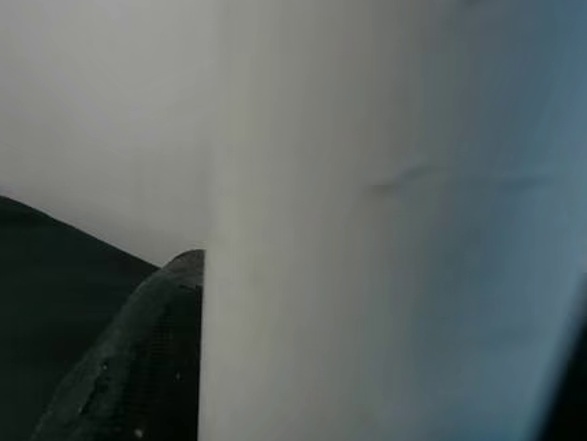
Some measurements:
| pixel <422, 133> distance to camera (inches) | 3.0 |
| pixel <140, 414> distance from viewpoint (inches) | 2.4 |
| pixel <67, 391> depth estimate (inches) | 2.6 |
| Distance (pixel <356, 49>, pixel <67, 391>) (inches) | 2.2 |
| est. distance pixel <140, 414> to pixel <460, 96> (inches) | 2.2 |
| pixel <359, 66> z-depth (inches) | 3.0 |
| pixel <356, 49> depth value (inches) | 2.9 |
| camera-to-pixel <167, 330> distance (inches) | 2.7 |
